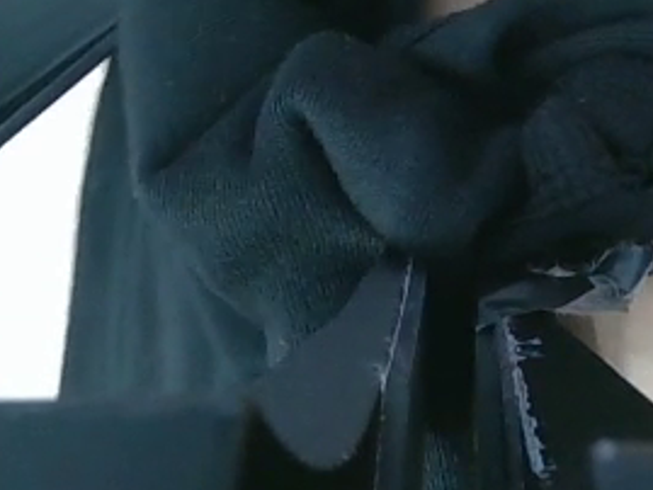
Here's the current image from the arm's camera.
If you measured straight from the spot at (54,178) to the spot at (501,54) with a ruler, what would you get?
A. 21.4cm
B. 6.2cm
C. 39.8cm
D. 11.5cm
A
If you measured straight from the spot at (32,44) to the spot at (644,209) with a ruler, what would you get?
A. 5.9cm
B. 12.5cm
B
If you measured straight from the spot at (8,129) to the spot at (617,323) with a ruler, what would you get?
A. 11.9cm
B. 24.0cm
A
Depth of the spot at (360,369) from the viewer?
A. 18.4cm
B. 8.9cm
B
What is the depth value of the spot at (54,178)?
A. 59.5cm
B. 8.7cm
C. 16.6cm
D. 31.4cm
D
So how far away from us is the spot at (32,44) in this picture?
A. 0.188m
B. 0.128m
A
